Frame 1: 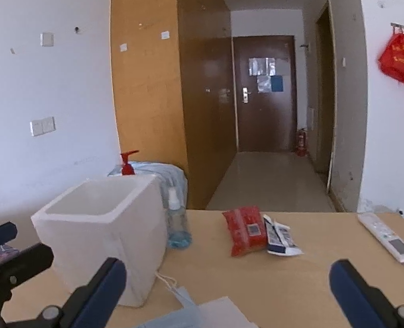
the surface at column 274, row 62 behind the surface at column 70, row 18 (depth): 2.39 m
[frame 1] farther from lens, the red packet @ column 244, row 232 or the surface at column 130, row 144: the surface at column 130, row 144
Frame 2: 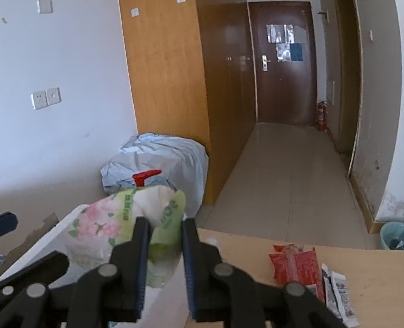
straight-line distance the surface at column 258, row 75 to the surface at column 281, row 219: 2.67 m
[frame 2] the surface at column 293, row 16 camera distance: 2.98 m
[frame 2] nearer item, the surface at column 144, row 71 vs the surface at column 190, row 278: the surface at column 190, row 278
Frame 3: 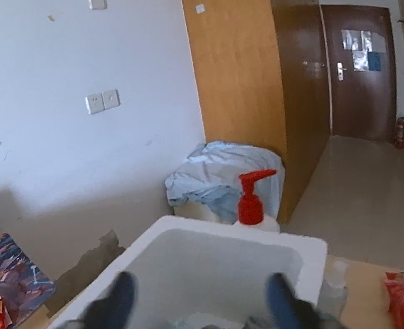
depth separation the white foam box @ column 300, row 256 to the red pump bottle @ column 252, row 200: 0.07 m
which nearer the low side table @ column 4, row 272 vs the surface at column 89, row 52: the low side table @ column 4, row 272
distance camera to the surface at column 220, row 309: 0.26 m
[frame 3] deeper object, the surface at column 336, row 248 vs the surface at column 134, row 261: the surface at column 336, row 248
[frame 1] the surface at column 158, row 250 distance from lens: 0.42 m
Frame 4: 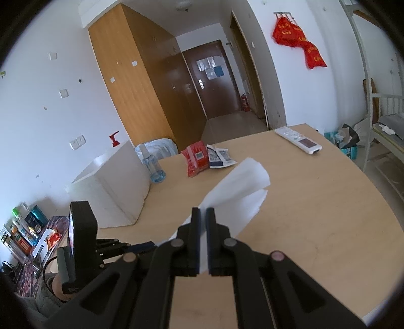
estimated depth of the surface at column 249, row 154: 0.42 m
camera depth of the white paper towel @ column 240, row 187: 0.13 m
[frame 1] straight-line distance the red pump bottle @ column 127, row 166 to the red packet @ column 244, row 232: 0.27 m
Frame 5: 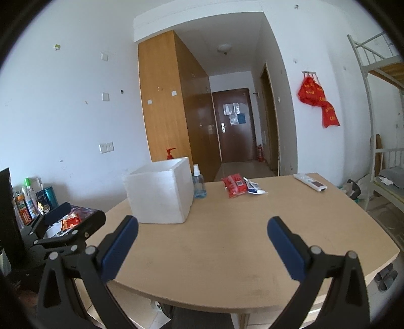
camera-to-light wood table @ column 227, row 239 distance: 0.33 m
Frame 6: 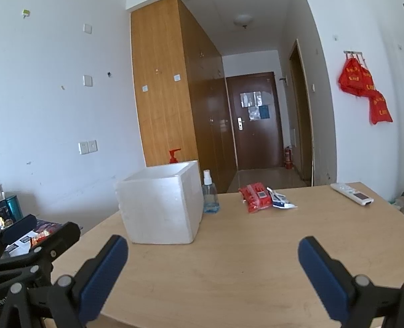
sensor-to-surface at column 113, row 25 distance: 1.55 m
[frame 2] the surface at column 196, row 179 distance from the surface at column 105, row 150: 0.63 m
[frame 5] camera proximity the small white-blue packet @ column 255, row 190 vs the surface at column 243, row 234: the surface at column 243, row 234
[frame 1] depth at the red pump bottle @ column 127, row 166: 0.49 m
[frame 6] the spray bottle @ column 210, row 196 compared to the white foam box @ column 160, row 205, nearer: the white foam box
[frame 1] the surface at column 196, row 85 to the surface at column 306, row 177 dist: 1.74 m
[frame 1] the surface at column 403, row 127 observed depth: 1.20 m
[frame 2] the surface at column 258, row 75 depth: 3.57 m
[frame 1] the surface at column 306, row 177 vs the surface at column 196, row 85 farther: the surface at column 306, row 177
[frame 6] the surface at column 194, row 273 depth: 0.33 m
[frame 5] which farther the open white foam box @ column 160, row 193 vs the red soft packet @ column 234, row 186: the red soft packet
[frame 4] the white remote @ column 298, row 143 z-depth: 0.35 m
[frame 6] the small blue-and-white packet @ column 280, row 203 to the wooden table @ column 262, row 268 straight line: 0.25 m
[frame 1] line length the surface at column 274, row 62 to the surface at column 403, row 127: 2.81 m
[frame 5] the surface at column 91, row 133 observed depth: 1.08 m
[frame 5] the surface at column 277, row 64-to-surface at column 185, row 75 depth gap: 0.42 m
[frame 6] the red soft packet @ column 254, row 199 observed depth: 0.55 m
